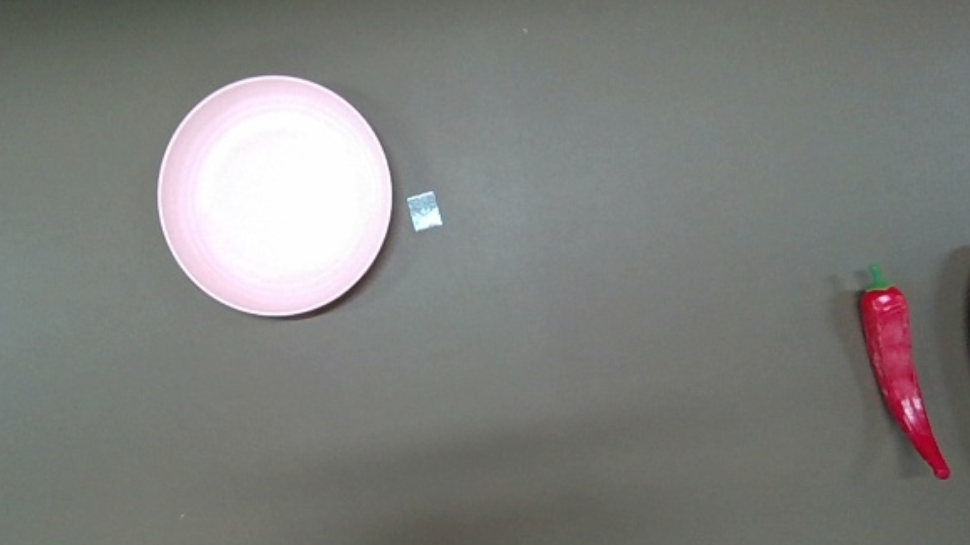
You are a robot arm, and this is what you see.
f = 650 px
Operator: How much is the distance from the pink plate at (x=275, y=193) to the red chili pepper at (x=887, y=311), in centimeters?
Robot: Around 51.7 cm, point to point.
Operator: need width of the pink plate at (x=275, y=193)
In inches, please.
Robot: About 7.8 in.
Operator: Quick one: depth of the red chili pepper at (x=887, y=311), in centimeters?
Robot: It's about 52.3 cm away.
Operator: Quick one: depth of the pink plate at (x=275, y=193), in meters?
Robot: Looks like 0.560 m.
